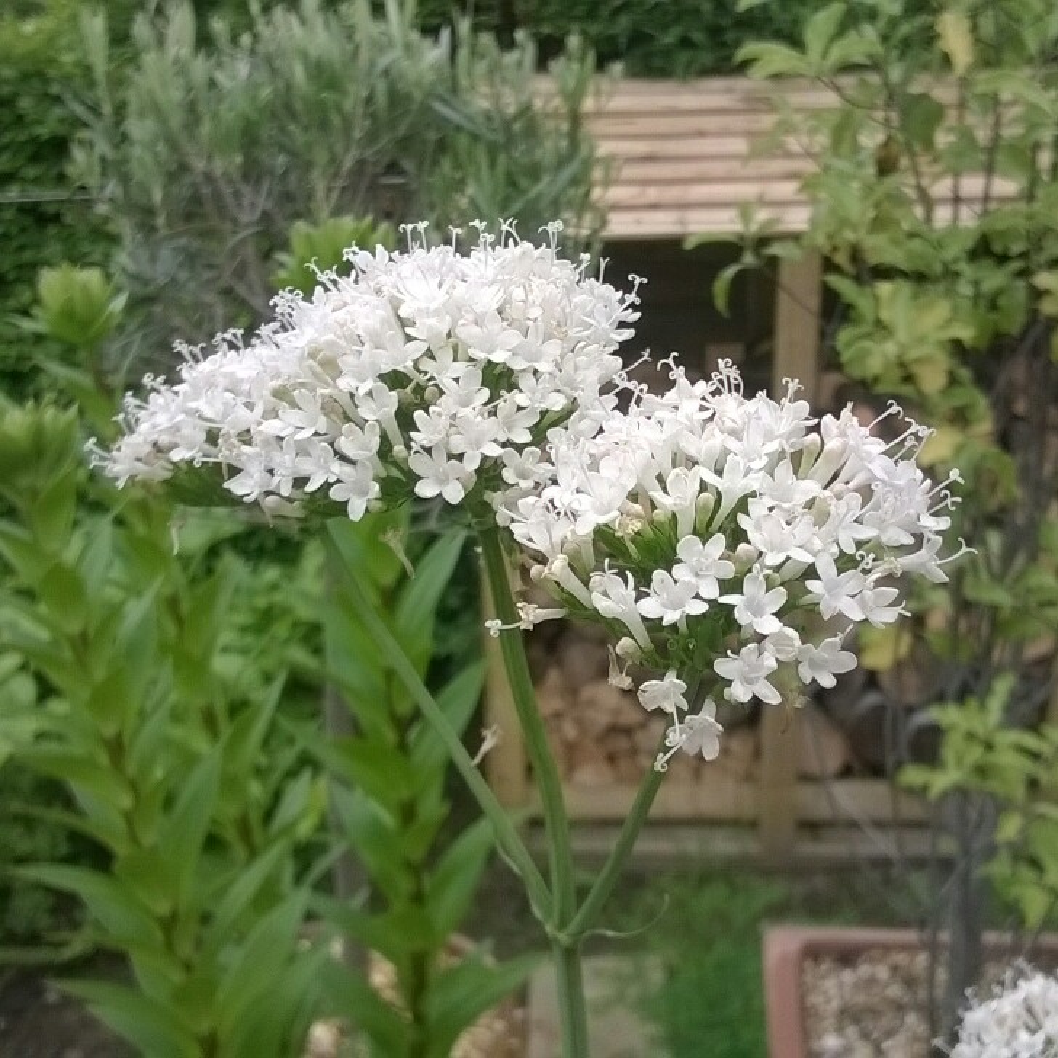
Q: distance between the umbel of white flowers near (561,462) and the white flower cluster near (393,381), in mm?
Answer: It comes to 23 mm.
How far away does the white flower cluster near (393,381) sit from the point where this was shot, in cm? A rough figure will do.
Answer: Close to 21 cm.
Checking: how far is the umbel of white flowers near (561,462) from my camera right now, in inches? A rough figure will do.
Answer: I'd estimate 8 in.
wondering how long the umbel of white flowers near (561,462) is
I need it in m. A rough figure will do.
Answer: 0.09 m end to end.
